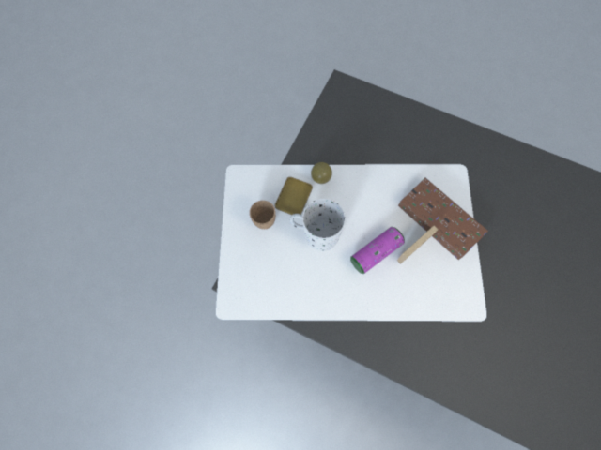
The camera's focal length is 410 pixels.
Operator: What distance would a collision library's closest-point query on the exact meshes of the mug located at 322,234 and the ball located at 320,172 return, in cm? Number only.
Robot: 8.7
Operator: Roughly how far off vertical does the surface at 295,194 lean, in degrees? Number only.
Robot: 90
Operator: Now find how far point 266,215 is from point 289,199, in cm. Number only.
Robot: 7.5
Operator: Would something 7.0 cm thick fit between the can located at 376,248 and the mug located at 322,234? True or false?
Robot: false
